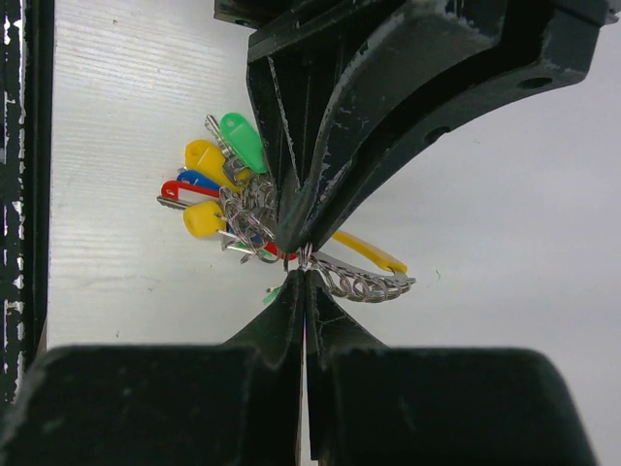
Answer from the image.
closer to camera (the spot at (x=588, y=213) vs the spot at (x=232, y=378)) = spot at (x=232, y=378)
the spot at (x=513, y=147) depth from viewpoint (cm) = 35
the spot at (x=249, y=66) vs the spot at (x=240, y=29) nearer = spot at (x=249, y=66)
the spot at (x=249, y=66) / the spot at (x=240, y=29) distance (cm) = 14
